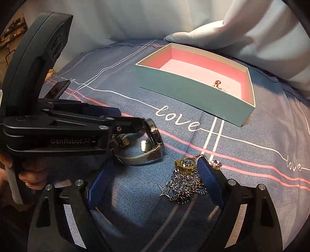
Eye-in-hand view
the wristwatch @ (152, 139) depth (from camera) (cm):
13
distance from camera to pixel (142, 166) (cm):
13
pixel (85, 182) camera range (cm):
7
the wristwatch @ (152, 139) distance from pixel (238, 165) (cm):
12
